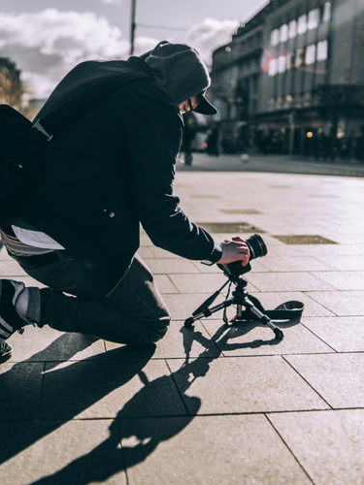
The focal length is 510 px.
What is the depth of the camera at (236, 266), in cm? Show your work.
Opposite edges: (224, 273), (263, 239)
Real span ≈ 28.7 cm
Apparent span = sqrt((263 - 224)^2 + (273 - 239)^2) = 52 px
Depth = focal length * real span / apparent span = 510 * 28.7 / 52 = 281.5 cm
